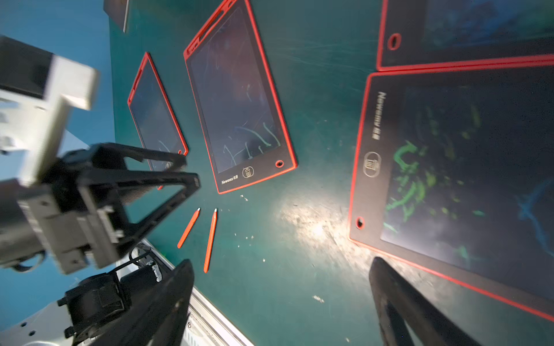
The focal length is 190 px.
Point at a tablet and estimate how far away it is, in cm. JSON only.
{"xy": [251, 154], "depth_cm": 25.4}
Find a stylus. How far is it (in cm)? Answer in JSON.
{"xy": [214, 219], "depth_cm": 30.8}
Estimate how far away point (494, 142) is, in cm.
12.9
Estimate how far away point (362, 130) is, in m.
0.175
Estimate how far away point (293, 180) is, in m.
0.221
